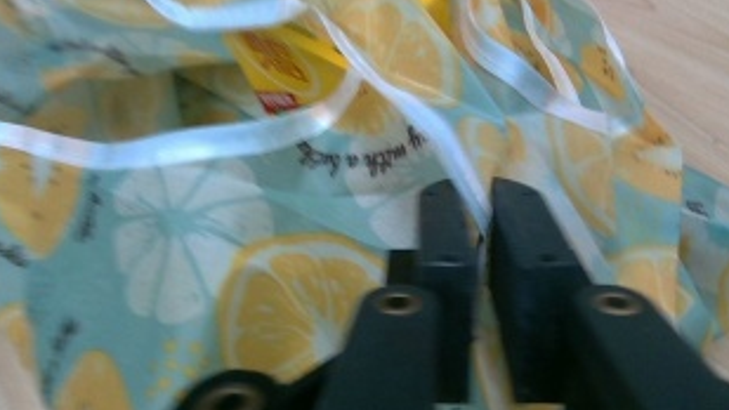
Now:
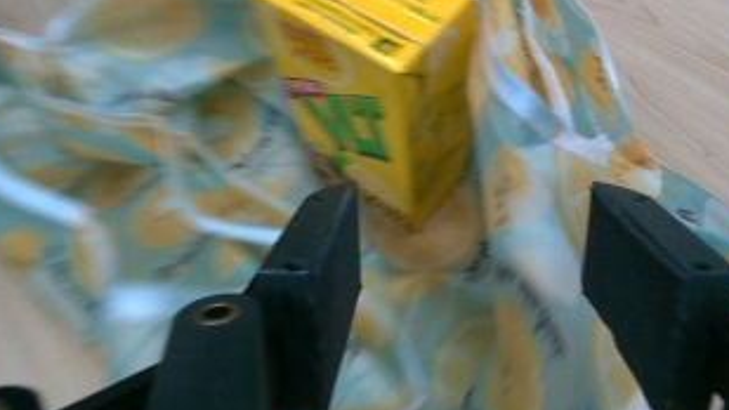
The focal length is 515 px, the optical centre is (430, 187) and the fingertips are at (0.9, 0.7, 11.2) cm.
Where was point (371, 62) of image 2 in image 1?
[336, 67]
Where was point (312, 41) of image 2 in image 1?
[276, 50]
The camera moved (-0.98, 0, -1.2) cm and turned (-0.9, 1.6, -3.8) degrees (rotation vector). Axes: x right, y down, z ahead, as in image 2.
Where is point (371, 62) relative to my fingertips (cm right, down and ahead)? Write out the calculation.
Match in image 1: (336, 67)
Lens distortion: small
Corrected for the turn = (336, 67) rotated by (0.9, -1.6, 3.8) degrees = (329, 51)
Shift in x = 329 - 371 = -42 px
Pixels from centre = 329 - 430 = -101 px
Depth = (focal length * move right - pixels from centre * move ahead) / shift = (515 * (-0.98) - (-101) * (-1.2)) / (-42) = (-504.7 - 121.2) / (-42) = -625.9 / (-42) = 14.9 cm
Right of the camera = (x - centre x) * depth / focal length = (371 - 430) * 14.9 / 515 = -1.7 cm
Down from the camera = (y - centre y) * depth / focal length = (62 - 187) * 14.9 / 515 = -3.6 cm
From the fingertips = (right, down, depth) - fingertips = (-1.7, -3.6, 14.9) - (0.9, 0.7, 11.2) = (-2.6, -4.3, 3.7) cm
Would the fingertips close on that exact spot? no
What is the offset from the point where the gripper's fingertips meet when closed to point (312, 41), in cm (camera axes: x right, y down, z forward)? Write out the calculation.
Match in image 1: (276, 50)
Lens distortion: small
Corrected for the turn = (276, 50) rotated by (0.9, -1.6, 3.8) degrees = (269, 30)
Shift in x = 269 - 312 = -43 px
Pixels from centre = 269 - 430 = -161 px
Depth = (focal length * move right - pixels from centre * move ahead) / shift = (515 * (-0.98) - (-161) * (-1.2)) / (-43) = (-504.7 - 193.2) / (-43) = -697.9 / (-43) = 16.2 cm
Right of the camera = (x - centre x) * depth / focal length = (312 - 430) * 16.2 / 515 = -3.7 cm
Down from the camera = (y - centre y) * depth / focal length = (41 - 187) * 16.2 / 515 = -4.6 cm
From the fingertips = (right, down, depth) - fingertips = (-3.7, -4.6, 16.2) - (0.9, 0.7, 11.2) = (-4.6, -5.3, 5.0) cm
Would the fingertips close on that exact spot? no
